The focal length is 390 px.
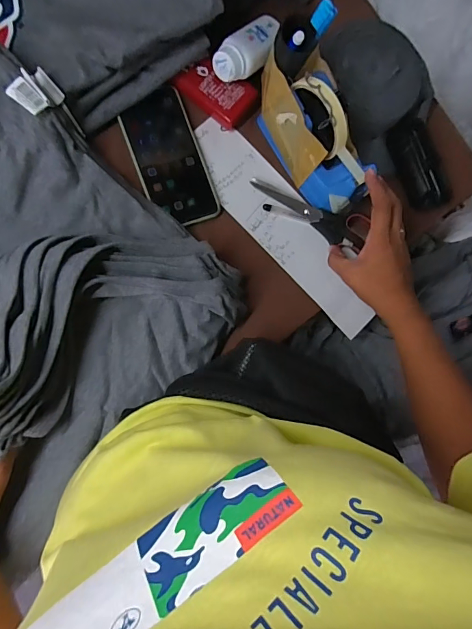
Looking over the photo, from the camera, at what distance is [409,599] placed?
5.76 inches

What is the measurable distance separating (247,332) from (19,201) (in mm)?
289

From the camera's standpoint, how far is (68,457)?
15.40 inches

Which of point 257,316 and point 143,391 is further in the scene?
point 257,316

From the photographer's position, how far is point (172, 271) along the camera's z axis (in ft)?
1.355

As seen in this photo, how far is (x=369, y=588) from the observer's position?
6.06 inches

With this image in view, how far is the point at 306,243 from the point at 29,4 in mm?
394

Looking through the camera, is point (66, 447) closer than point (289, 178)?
Yes

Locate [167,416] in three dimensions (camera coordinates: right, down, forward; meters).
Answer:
(-0.058, 0.086, 0.329)

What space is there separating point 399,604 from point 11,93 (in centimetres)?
48.5

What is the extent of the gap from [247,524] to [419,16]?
0.731 meters

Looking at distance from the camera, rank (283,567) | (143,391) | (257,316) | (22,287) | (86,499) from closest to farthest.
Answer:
1. (283,567)
2. (86,499)
3. (22,287)
4. (143,391)
5. (257,316)

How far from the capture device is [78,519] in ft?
0.909

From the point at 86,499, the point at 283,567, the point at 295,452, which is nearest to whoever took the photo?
the point at 283,567

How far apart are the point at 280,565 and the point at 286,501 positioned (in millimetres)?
26

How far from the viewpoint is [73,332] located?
1.302ft

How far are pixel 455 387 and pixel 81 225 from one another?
0.415 m

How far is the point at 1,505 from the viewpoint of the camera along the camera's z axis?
384mm

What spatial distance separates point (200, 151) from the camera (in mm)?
475

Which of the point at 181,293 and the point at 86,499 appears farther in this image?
the point at 181,293

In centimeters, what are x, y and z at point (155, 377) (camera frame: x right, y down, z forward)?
(-8.6, 6.8, 41.8)

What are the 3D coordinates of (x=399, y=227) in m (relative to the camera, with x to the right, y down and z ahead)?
(0.180, -0.096, 0.432)

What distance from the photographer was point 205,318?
42.0cm
